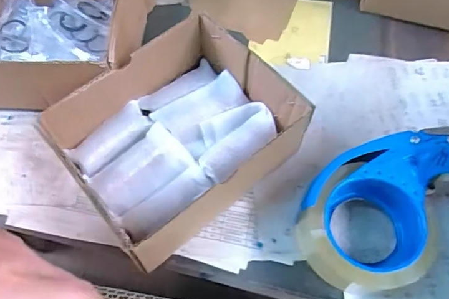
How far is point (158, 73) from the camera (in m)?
0.385
